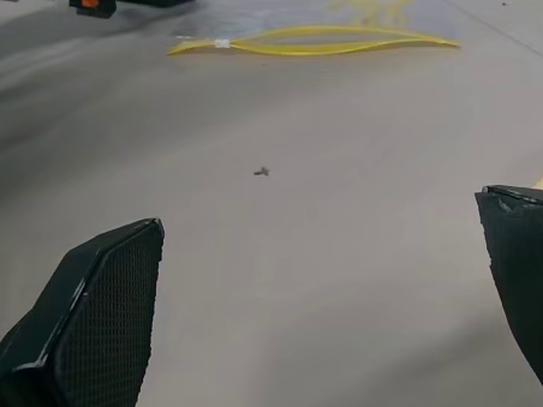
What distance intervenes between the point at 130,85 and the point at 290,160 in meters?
0.147

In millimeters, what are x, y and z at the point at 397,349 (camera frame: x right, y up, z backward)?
(46, -54, -175)

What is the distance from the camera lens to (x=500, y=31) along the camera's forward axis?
338 mm

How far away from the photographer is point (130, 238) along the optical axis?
0.284 feet

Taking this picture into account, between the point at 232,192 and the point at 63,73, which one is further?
the point at 63,73

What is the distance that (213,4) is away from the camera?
0.409 m

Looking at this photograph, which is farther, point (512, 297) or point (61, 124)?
point (61, 124)

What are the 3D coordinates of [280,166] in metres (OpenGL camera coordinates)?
(0.006, 0.022, -0.273)

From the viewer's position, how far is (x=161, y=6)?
0.401 metres

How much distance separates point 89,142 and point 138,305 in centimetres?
24.7

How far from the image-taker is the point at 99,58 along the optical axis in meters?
0.374

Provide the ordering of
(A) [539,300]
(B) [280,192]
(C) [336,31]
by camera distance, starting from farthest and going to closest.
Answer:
(C) [336,31]
(B) [280,192]
(A) [539,300]

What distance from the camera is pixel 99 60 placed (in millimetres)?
371

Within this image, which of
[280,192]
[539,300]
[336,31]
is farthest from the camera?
[336,31]

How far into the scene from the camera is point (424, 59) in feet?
1.065

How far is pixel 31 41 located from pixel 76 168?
0.185 m

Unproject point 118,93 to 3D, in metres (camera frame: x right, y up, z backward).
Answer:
(-0.111, 0.080, -0.340)

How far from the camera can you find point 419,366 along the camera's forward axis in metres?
0.166

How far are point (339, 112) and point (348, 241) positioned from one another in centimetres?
10.2

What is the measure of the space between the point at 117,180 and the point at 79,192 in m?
0.022

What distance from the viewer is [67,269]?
2.90 inches

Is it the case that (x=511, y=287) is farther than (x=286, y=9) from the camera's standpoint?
No

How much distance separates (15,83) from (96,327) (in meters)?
0.360
